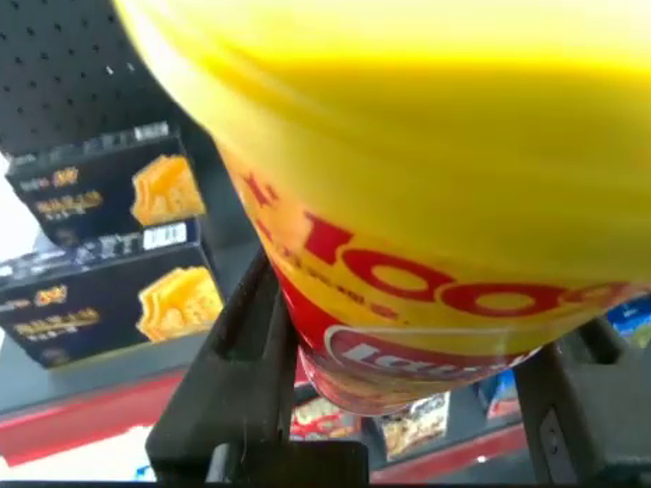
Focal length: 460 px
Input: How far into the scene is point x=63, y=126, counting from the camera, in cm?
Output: 51.0 centimeters, roughly.
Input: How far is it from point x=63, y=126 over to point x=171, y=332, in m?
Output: Looks like 0.275 meters.
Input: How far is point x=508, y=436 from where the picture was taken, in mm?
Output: Close to 707 millimeters.
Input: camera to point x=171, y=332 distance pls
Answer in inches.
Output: Roughly 15.6 inches.
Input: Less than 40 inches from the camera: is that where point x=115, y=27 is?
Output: Yes
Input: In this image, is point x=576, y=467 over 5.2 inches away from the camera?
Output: No
